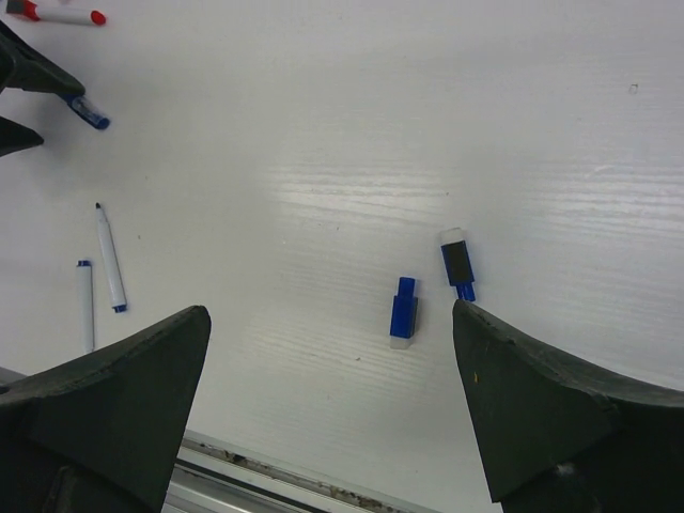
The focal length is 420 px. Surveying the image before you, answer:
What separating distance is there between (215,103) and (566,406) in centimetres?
28.7

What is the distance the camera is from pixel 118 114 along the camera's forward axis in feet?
1.062

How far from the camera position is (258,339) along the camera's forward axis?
0.919 feet

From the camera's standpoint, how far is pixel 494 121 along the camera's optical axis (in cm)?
22.6

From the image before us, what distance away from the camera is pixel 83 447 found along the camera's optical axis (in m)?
0.078

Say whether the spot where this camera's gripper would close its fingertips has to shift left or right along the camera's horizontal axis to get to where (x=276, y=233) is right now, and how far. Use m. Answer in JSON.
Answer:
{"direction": "left", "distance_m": 0.039}

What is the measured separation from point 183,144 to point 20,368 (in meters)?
0.252

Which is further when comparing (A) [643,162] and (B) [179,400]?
(A) [643,162]

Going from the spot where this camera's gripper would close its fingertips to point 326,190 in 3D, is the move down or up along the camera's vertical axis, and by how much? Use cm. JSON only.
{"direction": "up", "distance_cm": 6.2}

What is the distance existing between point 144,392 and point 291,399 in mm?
180

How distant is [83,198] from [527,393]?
36.0 cm

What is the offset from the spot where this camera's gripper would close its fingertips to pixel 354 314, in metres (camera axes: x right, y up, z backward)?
(0.011, -0.014, -0.106)

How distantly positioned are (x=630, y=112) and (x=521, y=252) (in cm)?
8.4

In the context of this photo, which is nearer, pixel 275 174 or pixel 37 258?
pixel 275 174

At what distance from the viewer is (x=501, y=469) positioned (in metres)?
0.104

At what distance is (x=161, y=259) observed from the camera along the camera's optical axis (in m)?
0.309

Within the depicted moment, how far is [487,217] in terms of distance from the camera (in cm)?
22.7

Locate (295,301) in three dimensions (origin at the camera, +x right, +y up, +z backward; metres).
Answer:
(-0.031, -0.027, -0.270)

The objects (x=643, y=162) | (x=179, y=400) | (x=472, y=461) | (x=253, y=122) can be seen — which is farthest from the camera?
(x=253, y=122)

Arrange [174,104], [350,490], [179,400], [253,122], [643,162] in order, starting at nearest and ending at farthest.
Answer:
[179,400] < [643,162] < [350,490] < [253,122] < [174,104]

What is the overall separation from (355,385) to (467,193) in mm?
130

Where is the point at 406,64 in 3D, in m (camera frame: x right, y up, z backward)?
(0.036, 0.113, -0.243)

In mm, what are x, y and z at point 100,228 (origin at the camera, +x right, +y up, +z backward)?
(-190, 25, -328)

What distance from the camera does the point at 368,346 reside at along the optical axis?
0.828ft

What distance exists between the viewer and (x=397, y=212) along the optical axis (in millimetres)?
246

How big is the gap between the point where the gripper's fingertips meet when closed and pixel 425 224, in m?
0.111

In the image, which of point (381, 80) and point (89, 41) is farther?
point (89, 41)
